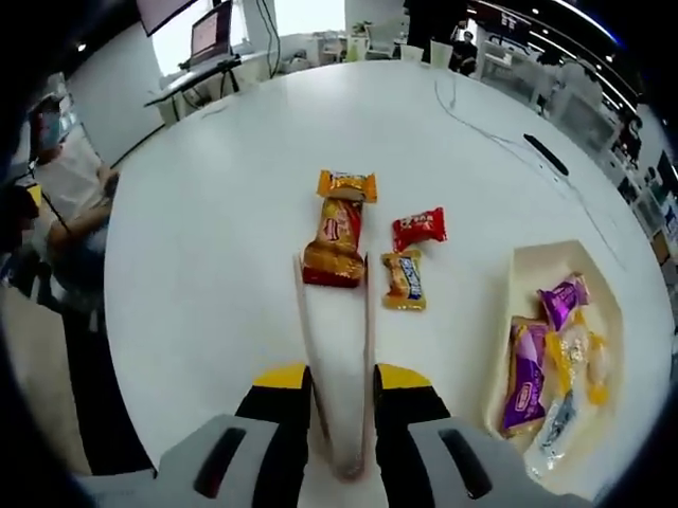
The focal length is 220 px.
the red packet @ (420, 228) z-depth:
16.1 centimeters
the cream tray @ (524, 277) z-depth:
13.7 centimeters
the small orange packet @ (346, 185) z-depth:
15.7 centimeters
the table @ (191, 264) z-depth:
19.4 centimeters
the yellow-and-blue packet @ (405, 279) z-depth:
15.5 centimeters
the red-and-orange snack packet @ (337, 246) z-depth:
14.8 centimeters
